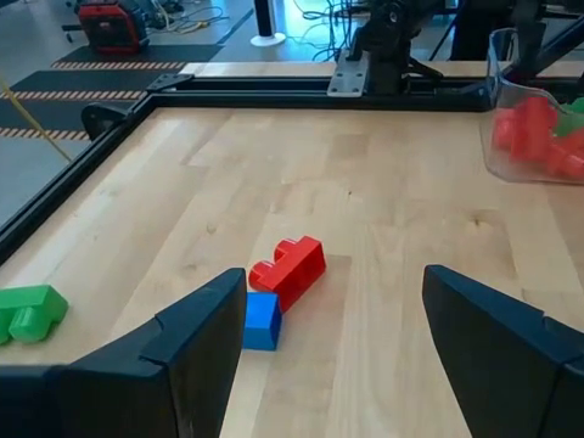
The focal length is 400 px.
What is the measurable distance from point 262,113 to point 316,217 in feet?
0.826

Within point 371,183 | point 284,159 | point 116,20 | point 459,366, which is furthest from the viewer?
point 116,20

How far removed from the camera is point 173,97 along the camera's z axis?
63.5 centimetres

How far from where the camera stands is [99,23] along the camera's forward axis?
356.6 cm

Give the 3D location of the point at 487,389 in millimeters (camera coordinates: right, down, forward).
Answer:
(38, 33, 76)

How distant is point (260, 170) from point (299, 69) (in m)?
0.291

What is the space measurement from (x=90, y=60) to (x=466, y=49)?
12.338 ft

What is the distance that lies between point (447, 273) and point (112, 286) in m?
0.344

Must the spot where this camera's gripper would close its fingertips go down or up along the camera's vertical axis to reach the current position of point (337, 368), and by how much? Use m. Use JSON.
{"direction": "down", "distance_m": 0.089}

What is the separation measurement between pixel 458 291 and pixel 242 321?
0.053m

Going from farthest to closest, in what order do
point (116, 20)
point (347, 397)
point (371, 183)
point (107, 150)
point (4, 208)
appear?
point (116, 20) > point (4, 208) > point (107, 150) > point (371, 183) > point (347, 397)

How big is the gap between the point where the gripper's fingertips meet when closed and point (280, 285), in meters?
0.205

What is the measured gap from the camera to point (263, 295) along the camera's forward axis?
0.992 feet

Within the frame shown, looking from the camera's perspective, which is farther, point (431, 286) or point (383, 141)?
point (383, 141)

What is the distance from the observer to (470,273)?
33.7cm

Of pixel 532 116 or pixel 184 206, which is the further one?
pixel 184 206

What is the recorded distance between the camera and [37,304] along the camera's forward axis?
12.57 inches

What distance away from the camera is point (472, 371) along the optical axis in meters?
0.081

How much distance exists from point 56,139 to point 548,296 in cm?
287.3

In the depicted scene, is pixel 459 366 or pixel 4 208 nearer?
pixel 459 366

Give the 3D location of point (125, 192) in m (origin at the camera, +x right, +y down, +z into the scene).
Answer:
(-0.200, -0.031, 0.478)

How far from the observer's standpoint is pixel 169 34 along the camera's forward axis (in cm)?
396.3

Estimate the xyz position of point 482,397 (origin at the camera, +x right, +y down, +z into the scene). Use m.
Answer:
(0.038, 0.036, 0.078)

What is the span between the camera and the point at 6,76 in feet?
11.530

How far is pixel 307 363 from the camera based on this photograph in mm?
291

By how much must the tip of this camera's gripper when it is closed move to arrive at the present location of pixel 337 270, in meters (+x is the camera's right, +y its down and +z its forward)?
(0.029, 0.026, 0.246)

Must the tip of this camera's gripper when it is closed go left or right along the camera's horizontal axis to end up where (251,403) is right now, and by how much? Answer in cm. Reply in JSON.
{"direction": "left", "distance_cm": 4.0}
